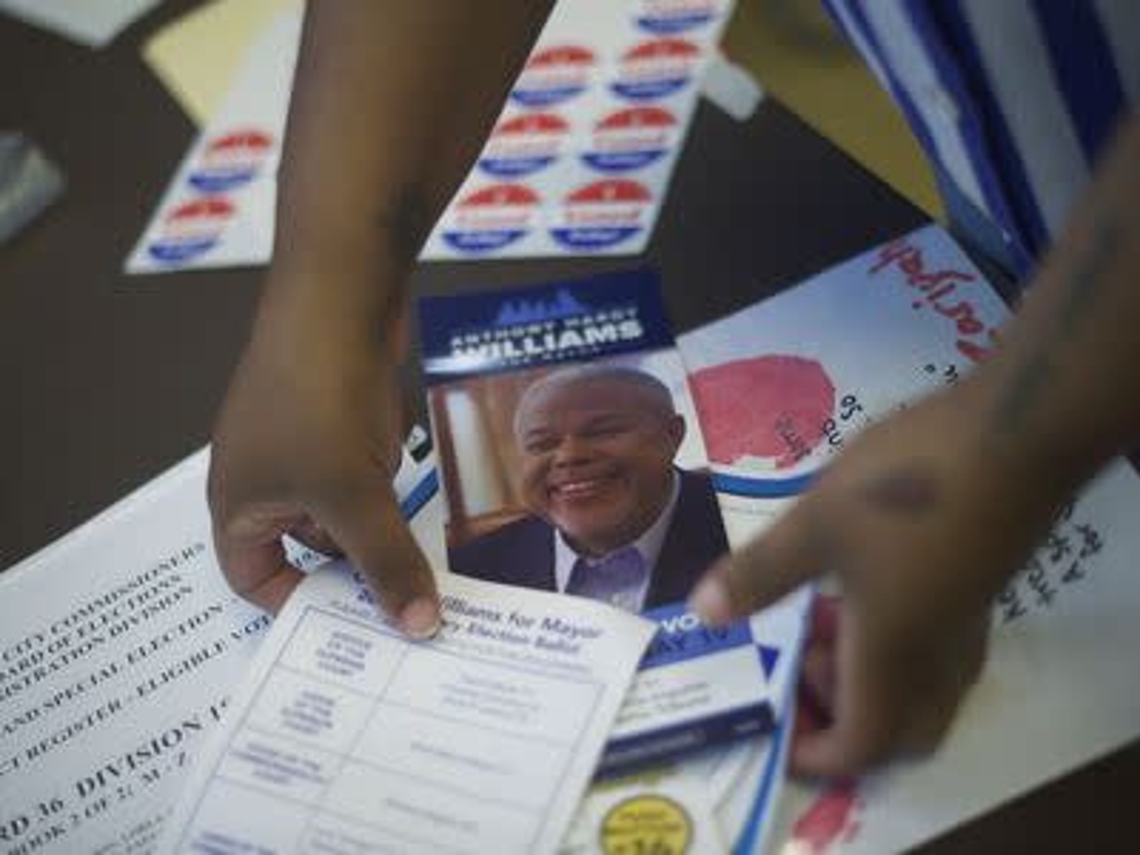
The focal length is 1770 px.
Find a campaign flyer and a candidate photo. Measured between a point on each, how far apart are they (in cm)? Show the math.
Campaign flyer: pixel (591, 488), depth ≈ 67.7 cm
Candidate photo: pixel (585, 488), depth ≈ 67.8 cm
Offset in the image plane ≈ 0.2 cm
Depth offset = 67.8 - 67.7 = 0.1 cm
Total distance = √(offset in the image plane² + depth offset²) = √(0.2² + 0.1²) = 0.2 cm
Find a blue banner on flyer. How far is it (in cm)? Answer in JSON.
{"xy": [542, 326], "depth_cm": 73.9}
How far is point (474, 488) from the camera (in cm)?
69.3
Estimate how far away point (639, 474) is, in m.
0.679
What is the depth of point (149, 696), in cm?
66.8
